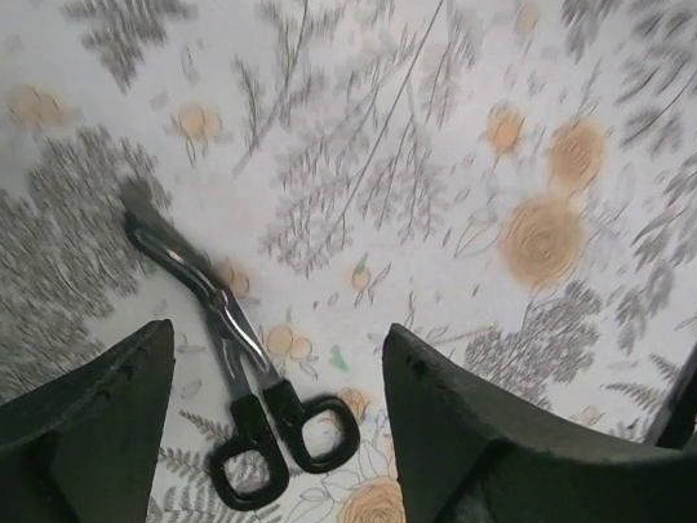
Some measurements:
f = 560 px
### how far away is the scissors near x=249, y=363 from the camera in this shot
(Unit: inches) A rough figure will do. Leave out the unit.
9

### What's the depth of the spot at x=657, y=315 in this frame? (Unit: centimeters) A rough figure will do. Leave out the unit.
29

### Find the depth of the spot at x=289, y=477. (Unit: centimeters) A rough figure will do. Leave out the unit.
24

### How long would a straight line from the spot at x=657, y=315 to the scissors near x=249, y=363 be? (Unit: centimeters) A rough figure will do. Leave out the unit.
20

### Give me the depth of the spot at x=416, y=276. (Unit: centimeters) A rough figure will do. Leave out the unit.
25

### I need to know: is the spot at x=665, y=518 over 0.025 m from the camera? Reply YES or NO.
YES

